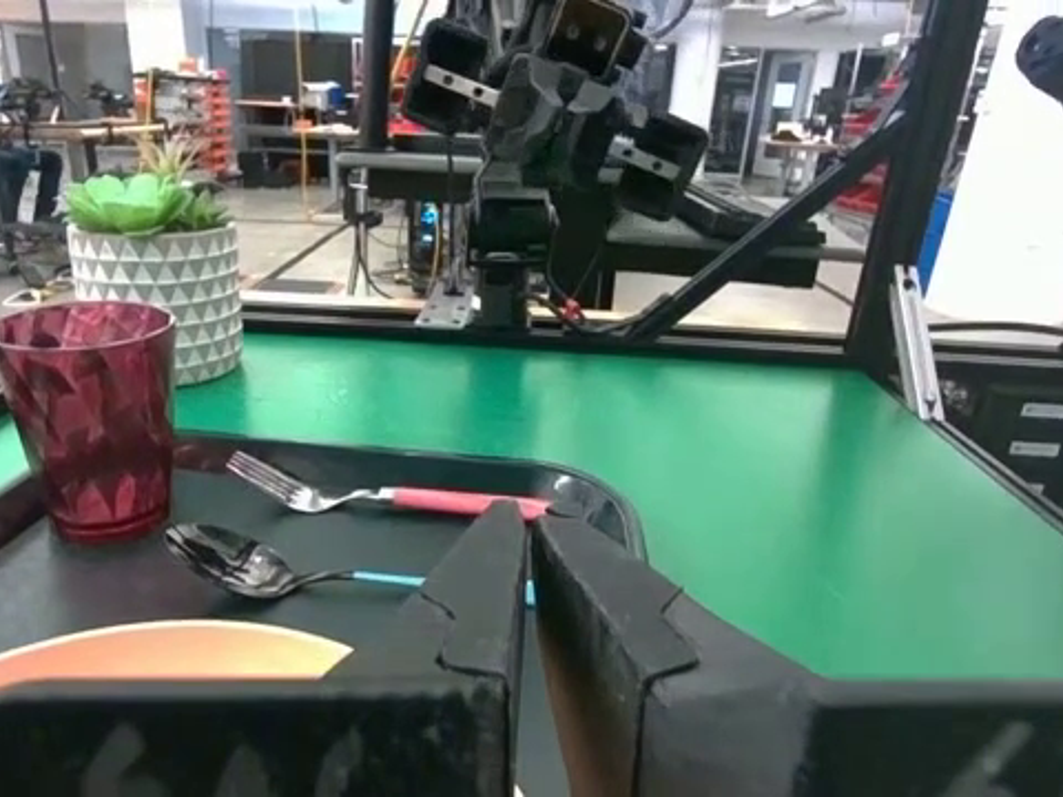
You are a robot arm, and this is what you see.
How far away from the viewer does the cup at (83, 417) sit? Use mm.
Roughly 384 millimeters
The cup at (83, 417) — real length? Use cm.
Roughly 14.6 centimeters
